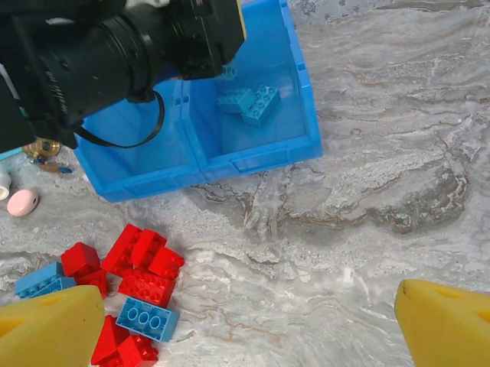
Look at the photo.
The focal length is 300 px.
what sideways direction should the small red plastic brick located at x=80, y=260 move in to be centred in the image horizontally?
right

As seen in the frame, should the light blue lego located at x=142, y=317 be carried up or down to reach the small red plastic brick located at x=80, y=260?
up

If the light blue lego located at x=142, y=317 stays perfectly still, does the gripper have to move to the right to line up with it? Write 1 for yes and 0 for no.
0

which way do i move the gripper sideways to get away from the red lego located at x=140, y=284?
right

